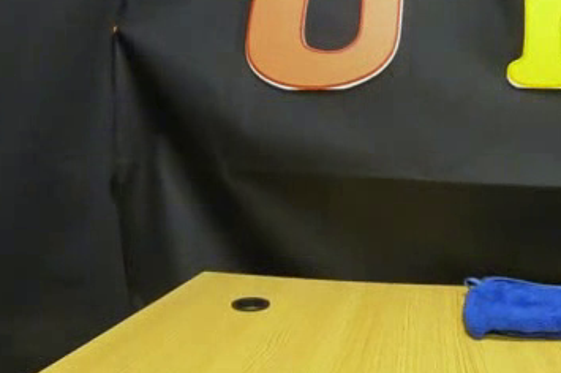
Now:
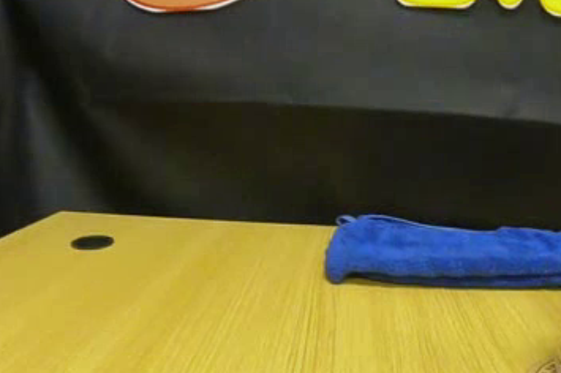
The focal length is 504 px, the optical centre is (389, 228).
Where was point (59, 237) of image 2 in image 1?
[217, 299]
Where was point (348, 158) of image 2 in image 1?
[473, 226]
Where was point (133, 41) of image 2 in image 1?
[269, 117]
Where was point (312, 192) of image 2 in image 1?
[438, 255]
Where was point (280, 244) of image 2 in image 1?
[420, 303]
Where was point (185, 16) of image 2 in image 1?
[318, 95]
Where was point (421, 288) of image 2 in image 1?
[547, 342]
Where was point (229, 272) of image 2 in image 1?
[386, 331]
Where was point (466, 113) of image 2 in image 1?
out of view
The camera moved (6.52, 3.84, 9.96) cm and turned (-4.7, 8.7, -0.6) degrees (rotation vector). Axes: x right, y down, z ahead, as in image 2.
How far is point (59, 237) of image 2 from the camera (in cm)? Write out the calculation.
Match in image 1: (217, 299)
Lens distortion: too large to triangulate
Estimated depth ≈ 53.4 cm
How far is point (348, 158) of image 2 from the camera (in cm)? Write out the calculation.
Match in image 1: (473, 226)
Lens distortion: too large to triangulate
Estimated depth ≈ 64.7 cm
